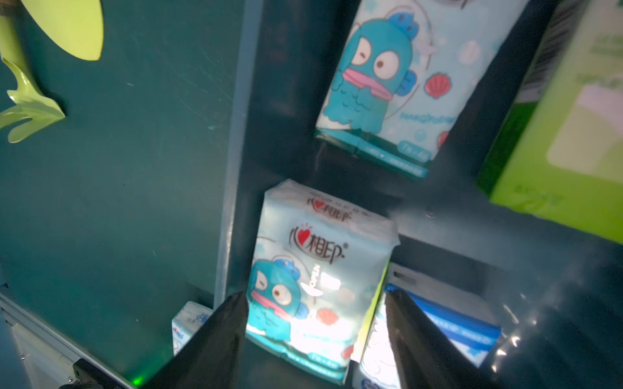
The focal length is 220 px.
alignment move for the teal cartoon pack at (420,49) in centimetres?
Correction is 3.9 centimeters to the right and 9.4 centimeters up.
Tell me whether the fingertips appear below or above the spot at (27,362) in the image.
In the image, the fingertips are above the spot at (27,362).
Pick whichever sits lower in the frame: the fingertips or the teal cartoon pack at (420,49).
The fingertips are lower in the frame.
